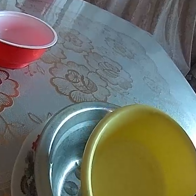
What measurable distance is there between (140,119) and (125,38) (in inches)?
21.12

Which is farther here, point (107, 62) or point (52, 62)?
point (107, 62)

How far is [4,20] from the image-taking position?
298mm

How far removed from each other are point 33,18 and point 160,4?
5.338ft

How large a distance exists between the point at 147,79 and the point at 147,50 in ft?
0.731

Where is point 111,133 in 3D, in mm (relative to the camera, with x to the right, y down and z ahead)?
(11, 29, 172)

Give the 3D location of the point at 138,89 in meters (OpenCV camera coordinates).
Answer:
(0.086, -0.021, 0.452)

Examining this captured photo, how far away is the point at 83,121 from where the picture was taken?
188 millimetres

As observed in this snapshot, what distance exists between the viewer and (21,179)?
141 millimetres

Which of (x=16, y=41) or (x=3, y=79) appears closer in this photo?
(x=3, y=79)

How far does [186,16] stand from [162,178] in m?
2.002

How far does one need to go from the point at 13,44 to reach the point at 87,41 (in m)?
0.274

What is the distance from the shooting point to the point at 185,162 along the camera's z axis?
17.7 cm

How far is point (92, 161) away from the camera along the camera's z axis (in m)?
0.126

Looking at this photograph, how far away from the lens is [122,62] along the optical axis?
51.0cm

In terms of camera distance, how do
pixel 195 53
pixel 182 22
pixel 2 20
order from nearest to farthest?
pixel 2 20, pixel 182 22, pixel 195 53

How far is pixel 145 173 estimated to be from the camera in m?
0.178

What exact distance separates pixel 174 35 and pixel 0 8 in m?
1.776

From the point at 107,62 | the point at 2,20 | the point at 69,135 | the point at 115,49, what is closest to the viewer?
the point at 69,135

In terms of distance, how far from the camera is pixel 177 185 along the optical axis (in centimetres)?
17.1

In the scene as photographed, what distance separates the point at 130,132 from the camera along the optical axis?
0.182 m

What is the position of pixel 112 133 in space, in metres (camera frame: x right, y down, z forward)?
(0.011, 0.029, 0.172)

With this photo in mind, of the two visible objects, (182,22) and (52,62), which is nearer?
(52,62)
